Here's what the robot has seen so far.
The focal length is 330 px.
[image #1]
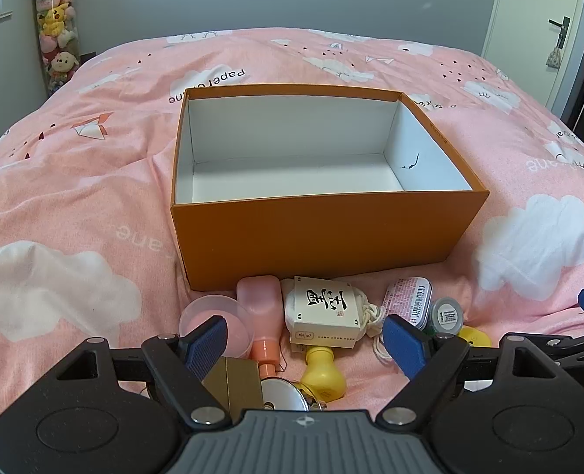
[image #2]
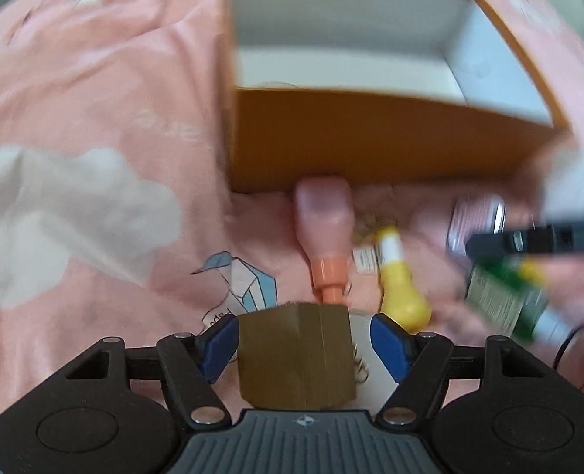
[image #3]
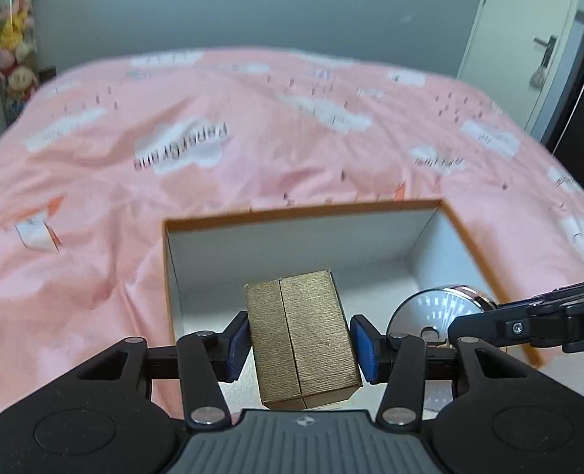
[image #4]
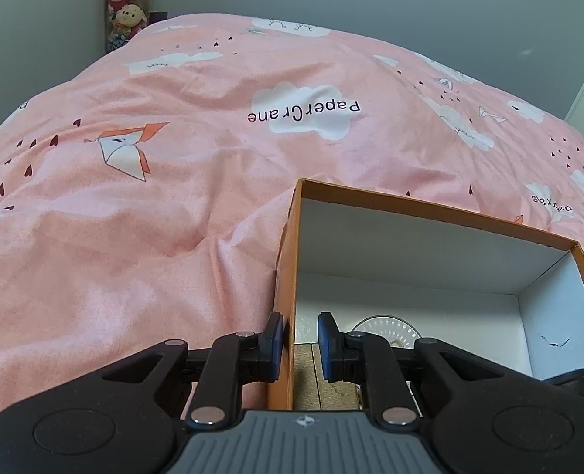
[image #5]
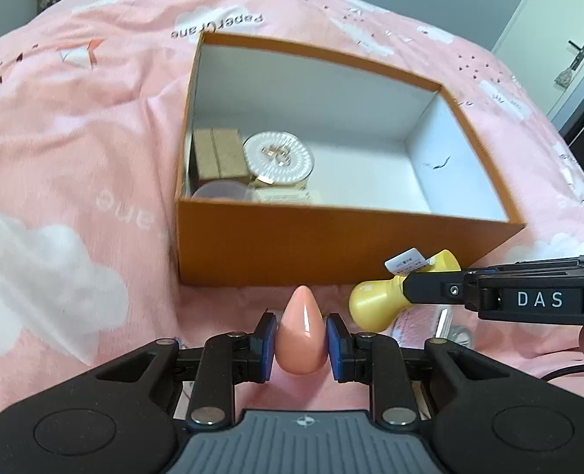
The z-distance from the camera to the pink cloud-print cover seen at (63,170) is 19.1 cm.
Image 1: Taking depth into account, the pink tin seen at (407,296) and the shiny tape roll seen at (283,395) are 15.2 cm apart.
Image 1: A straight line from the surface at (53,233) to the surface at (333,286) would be 26.9 cm long.
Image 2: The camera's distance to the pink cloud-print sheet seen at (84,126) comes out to 16.9 cm.
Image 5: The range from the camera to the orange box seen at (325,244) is 22.3 cm.
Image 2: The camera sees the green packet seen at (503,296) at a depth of 21.9 cm.
